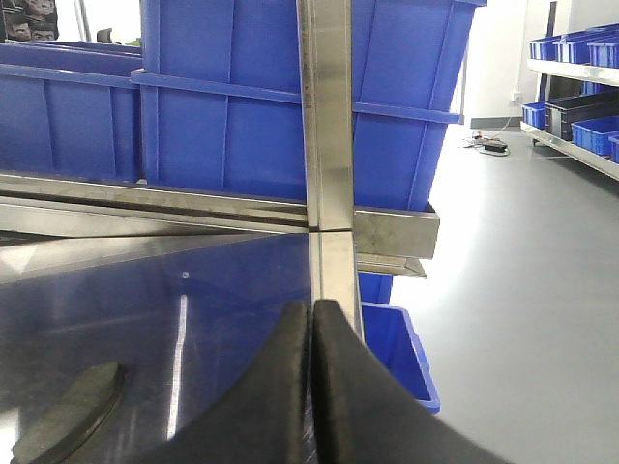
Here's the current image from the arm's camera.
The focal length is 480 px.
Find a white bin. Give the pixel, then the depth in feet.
No white bin in view, so I can't say.
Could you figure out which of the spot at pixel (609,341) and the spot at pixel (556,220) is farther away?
the spot at pixel (556,220)
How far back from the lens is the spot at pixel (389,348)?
4.3 ft
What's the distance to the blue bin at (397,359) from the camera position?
4.2 ft
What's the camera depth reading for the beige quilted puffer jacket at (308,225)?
I can't tell, because I don't see any beige quilted puffer jacket.
